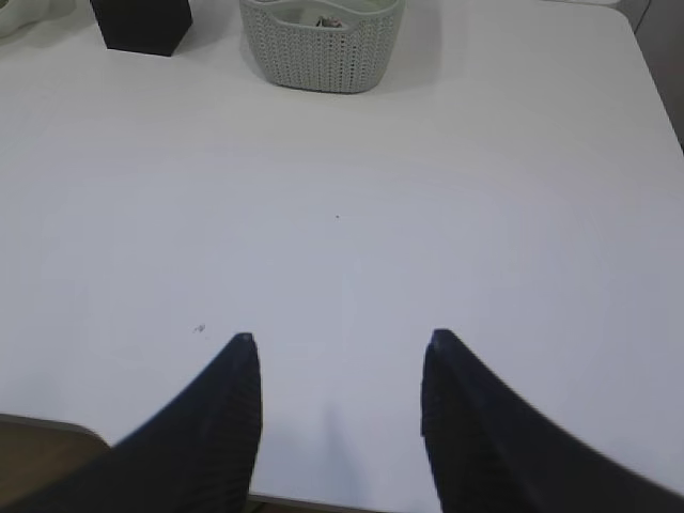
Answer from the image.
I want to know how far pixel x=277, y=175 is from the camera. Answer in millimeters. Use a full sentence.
The z-distance from the camera to pixel x=277, y=175 is 452 mm.
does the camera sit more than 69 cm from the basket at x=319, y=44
no
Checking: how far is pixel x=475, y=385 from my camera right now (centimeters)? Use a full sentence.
The depth of pixel x=475, y=385 is 9.1 cm.
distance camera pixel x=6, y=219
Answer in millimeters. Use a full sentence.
Along the camera's viewing axis, pixel x=6, y=219 is 413 mm out.
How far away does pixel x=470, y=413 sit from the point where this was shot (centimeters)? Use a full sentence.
The camera sees pixel x=470, y=413 at a depth of 8.5 cm.
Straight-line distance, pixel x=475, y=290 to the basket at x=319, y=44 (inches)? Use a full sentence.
Pixel x=475, y=290 and the basket at x=319, y=44 sit about 10.2 in from each other.
